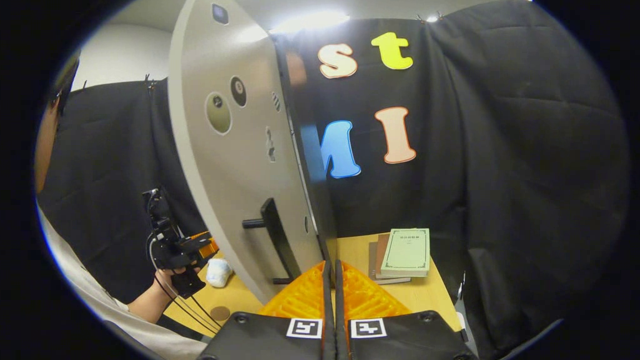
- point (428, 99) or point (309, 155) nearer to camera
= point (309, 155)
- Estimate the distance that separates point (428, 99) and point (309, 155). [cm] Roughly is fine.
= 74
- Of point (305, 201) and point (263, 263), which one is farther from the camera?
= point (305, 201)
- Could you work out the distance between point (305, 201) and point (331, 127)? [cm] Roughly is fine.
= 54
- Depth estimate for point (331, 127), please. [cm] Roughly is fine.
= 89
- distance point (263, 263) and point (493, 135)
[cm] Roughly is fine.
= 90
- Depth difference? point (437, 121) vs. point (493, 135). [cm] Roughly is fine.
= 24
